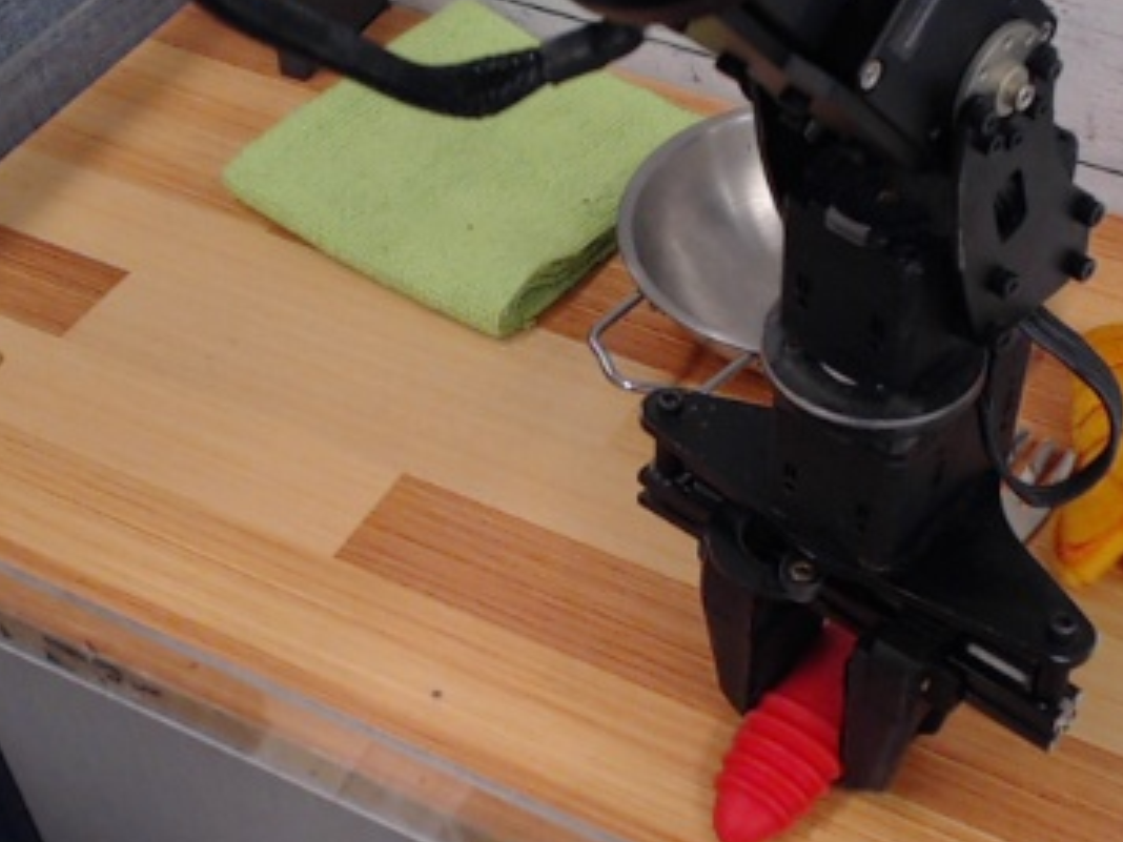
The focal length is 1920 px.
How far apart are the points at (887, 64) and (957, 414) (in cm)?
8.9
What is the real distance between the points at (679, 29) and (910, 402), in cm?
8.5
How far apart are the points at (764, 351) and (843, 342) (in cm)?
1.6
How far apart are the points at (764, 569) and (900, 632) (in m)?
0.032
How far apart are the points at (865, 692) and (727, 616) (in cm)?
3.5
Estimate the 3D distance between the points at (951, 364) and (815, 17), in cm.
9.8
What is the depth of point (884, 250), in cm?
30.9
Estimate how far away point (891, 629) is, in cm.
37.4
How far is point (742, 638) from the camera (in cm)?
39.5
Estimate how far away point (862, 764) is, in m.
0.393
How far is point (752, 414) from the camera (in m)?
0.392
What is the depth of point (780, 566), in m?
0.389
